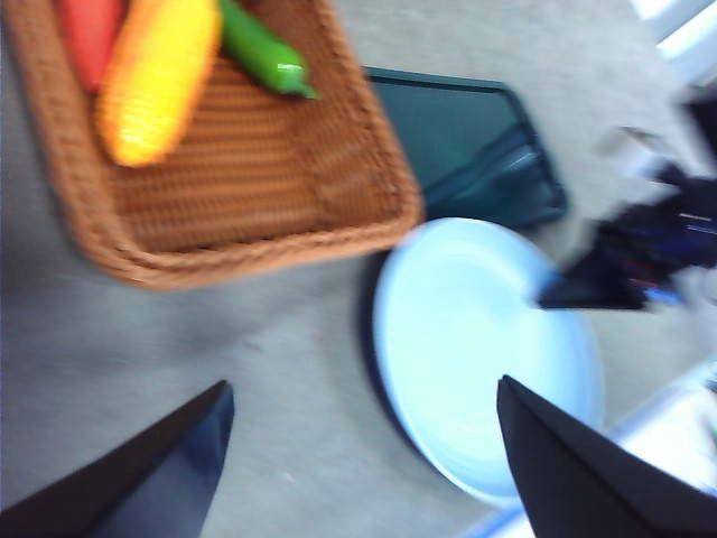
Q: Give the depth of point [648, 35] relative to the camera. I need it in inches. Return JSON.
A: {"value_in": 35.9}
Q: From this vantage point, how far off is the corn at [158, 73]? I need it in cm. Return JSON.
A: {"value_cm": 27.2}
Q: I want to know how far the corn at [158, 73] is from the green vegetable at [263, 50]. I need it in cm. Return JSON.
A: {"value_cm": 9.0}
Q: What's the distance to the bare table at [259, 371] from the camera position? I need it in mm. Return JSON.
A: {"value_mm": 300}
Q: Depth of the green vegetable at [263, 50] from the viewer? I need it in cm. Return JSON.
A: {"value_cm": 34.1}
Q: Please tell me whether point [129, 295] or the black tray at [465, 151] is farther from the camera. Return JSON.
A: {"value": "black tray at [465, 151]"}
